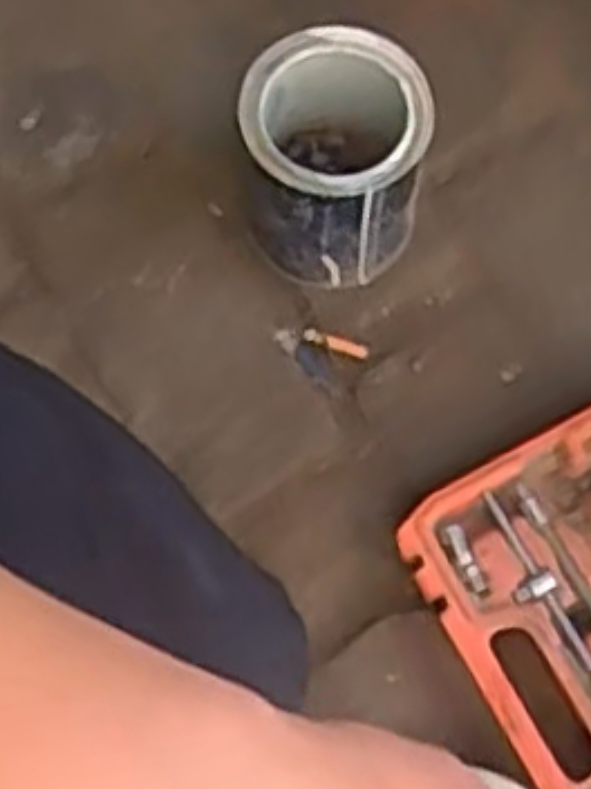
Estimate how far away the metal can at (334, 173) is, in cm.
81.8
